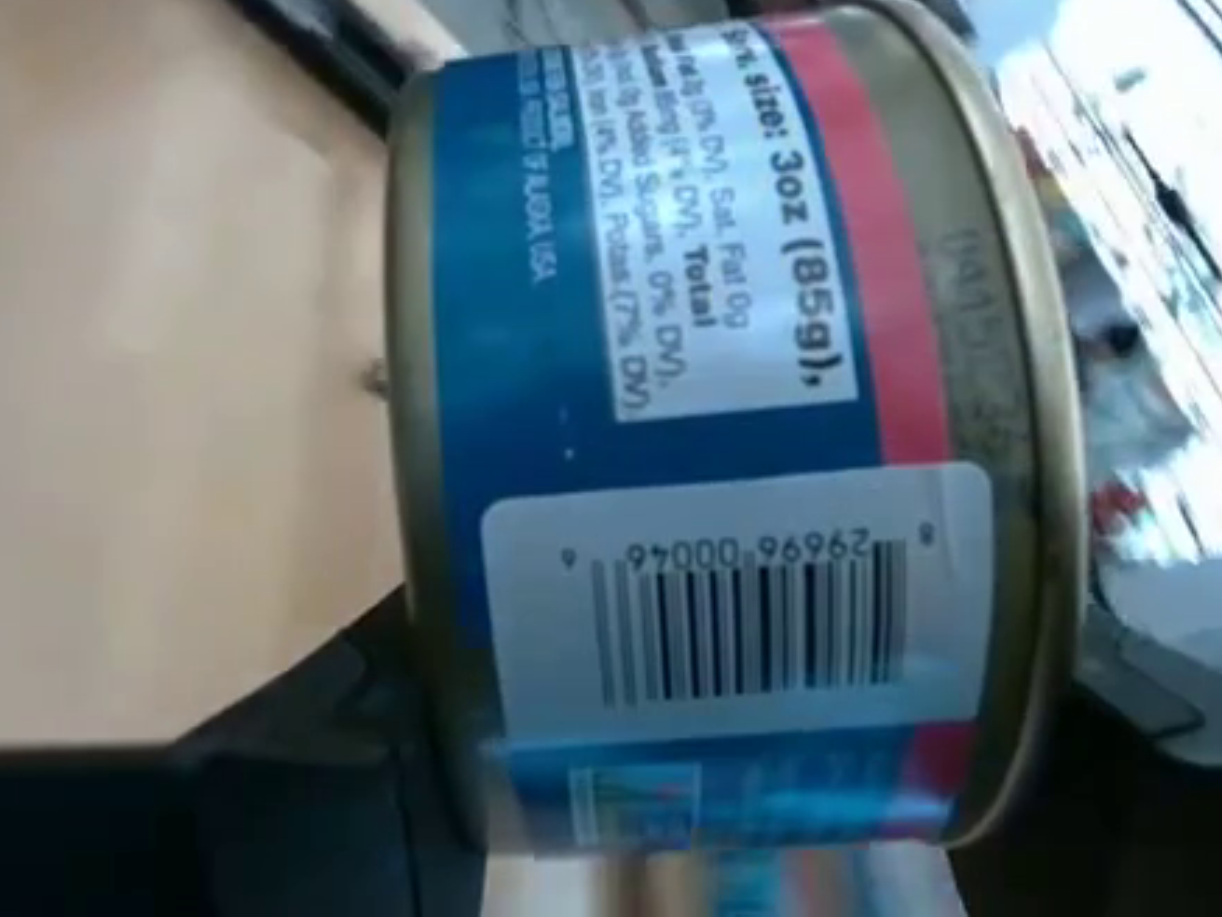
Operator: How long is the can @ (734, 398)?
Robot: around 7.1 centimeters
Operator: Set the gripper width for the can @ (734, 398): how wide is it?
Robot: around 4.9 centimeters
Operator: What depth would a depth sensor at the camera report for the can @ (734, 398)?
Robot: around 6.4 centimeters
